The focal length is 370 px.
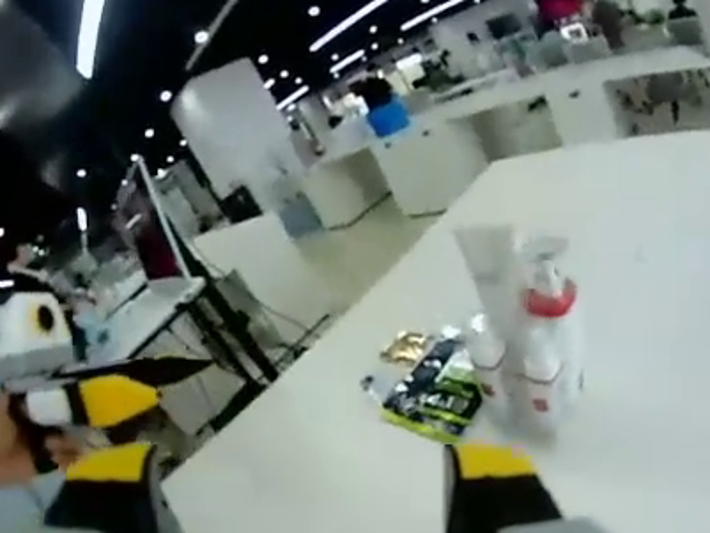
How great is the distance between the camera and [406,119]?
303.4cm

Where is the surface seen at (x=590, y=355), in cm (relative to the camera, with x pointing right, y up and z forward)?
(25.9, -9.0, 33.5)

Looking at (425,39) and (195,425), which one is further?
(425,39)

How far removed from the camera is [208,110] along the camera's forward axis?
4.107m

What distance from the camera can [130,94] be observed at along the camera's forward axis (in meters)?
3.579

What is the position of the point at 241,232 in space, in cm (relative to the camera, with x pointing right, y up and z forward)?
(-66.0, 20.2, 209.9)

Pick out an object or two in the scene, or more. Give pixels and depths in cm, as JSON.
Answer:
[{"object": "tube", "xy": [484, 275], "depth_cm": 29.3}, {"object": "green packet", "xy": [434, 395], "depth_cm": 39.7}, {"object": "spray bottle", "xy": [546, 346], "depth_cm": 24.9}]

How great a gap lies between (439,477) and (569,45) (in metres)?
3.796

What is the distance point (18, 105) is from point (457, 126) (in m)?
2.681

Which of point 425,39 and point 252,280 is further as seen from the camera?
point 425,39

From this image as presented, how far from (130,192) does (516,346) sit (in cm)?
70.8

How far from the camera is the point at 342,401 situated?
0.467 meters

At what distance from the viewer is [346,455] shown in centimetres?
37.7

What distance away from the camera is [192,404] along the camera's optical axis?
1.814 m

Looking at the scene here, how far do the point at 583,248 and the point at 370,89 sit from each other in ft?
14.739

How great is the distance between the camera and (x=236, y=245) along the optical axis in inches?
78.99

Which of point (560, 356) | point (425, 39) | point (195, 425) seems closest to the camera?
point (560, 356)

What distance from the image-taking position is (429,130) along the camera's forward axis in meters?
2.622
